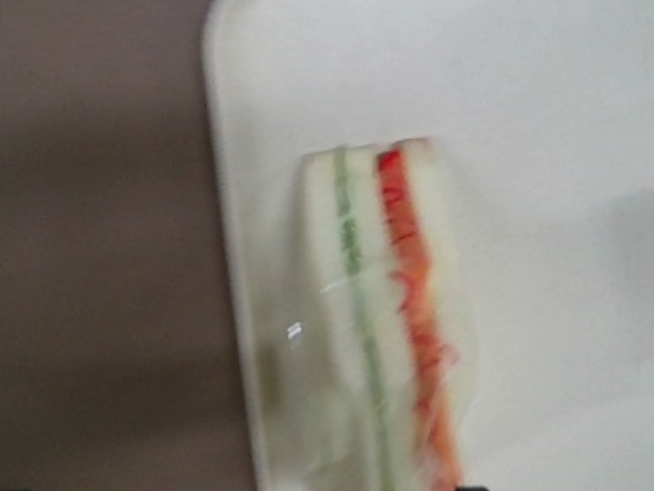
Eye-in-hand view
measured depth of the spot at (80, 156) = 28 centimetres
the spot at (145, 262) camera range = 29 centimetres
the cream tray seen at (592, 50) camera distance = 28 centimetres
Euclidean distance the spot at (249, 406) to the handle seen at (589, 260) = handle not visible
